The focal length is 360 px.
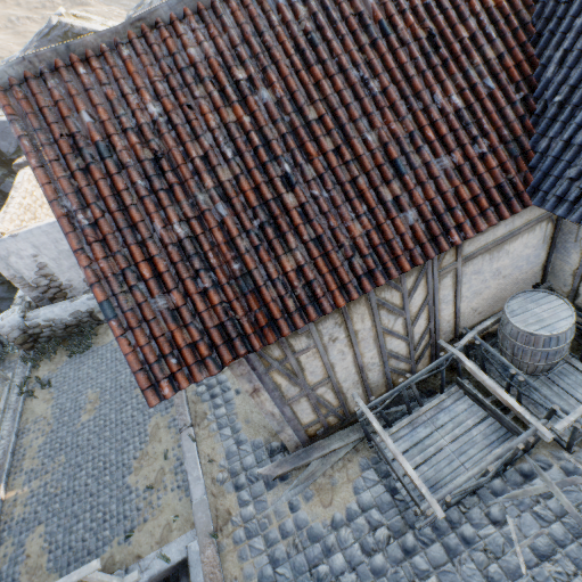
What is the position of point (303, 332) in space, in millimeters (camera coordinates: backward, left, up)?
(-4593, -167, -517)

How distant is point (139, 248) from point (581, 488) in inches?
258

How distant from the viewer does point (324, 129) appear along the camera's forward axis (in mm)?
4591

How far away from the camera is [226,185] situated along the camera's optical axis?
4425 millimetres

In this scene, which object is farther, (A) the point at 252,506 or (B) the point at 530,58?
(A) the point at 252,506

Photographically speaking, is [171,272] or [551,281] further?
[551,281]

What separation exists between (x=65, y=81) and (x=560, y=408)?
7410 mm

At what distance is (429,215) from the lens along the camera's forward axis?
4522 millimetres

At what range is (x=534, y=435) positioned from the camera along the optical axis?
15.6ft

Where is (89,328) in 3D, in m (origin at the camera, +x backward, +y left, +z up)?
(-10.24, 5.52, -1.03)

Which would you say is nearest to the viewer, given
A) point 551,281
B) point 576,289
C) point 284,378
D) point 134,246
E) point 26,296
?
point 134,246

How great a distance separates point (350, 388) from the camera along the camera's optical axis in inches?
230

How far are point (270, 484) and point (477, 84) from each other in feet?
22.1

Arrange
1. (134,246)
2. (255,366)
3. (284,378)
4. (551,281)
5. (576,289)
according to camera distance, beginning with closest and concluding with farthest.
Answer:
(134,246) < (255,366) < (284,378) < (576,289) < (551,281)

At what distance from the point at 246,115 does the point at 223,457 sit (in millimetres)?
5684

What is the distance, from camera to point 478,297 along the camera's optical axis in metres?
5.74

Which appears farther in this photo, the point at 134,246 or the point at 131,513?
the point at 131,513

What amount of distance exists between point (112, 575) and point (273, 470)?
2.67 meters

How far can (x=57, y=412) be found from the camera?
874cm

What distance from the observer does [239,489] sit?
622 cm

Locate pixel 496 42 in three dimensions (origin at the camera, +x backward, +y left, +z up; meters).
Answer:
(-4.79, -2.76, 3.34)

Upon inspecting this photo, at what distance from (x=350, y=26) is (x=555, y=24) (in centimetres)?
267

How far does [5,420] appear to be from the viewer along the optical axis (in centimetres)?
894
